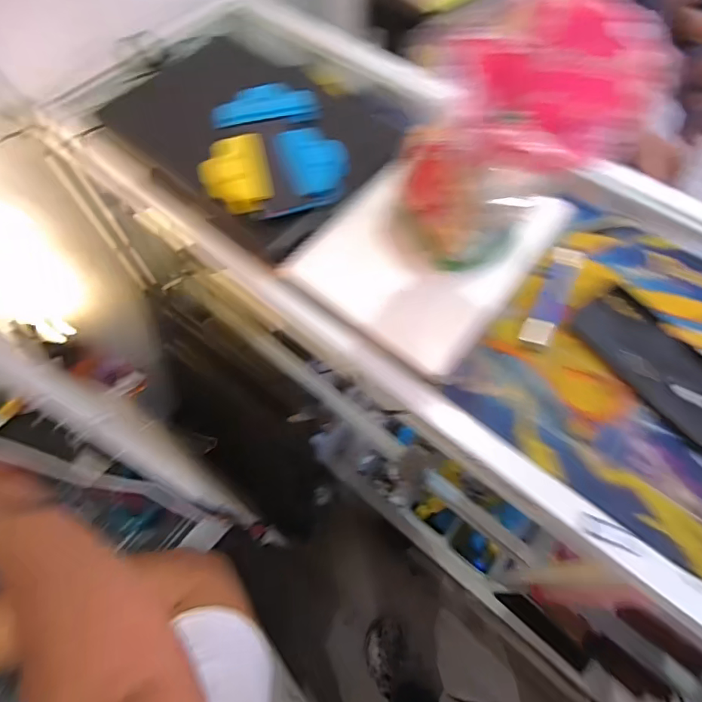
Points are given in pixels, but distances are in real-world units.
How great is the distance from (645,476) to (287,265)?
14.62 inches

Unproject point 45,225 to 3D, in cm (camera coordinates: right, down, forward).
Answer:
(-49.9, -21.0, 76.1)

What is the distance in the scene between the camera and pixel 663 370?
0.433 metres

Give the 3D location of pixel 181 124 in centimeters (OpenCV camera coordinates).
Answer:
(-22.6, -30.4, 60.2)

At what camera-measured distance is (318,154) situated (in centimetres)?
49.7

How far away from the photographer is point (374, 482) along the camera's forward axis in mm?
1089

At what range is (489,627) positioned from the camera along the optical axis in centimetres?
125.9

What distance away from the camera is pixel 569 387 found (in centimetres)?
42.9

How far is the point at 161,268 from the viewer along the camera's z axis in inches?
39.41

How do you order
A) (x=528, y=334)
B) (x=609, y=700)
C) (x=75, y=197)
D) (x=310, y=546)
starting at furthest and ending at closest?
(x=310, y=546) > (x=609, y=700) > (x=75, y=197) > (x=528, y=334)

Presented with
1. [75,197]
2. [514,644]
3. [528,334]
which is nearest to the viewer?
[528,334]

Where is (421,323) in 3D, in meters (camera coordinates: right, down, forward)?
(0.067, -0.029, 0.444)

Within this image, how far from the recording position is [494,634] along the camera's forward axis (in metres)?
1.252

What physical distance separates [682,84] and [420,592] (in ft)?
5.654

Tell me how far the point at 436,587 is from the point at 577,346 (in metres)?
1.053

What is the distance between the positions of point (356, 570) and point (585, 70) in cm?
129.7

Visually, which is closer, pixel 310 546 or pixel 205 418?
pixel 205 418

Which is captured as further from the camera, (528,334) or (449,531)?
(449,531)

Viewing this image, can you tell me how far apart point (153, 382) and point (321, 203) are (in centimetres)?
79.5

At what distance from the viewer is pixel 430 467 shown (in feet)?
2.669

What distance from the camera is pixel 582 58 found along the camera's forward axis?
279 millimetres

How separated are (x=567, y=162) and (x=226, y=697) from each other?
1.792 ft

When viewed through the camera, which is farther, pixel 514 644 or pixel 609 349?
pixel 514 644
